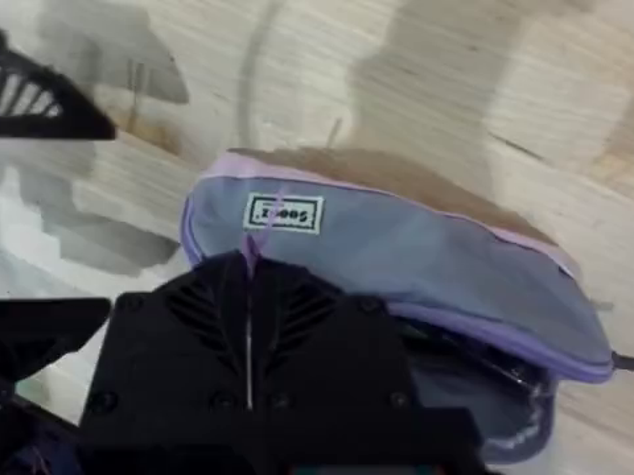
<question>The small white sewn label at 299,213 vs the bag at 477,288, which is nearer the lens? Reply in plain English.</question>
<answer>The bag is nearer.</answer>
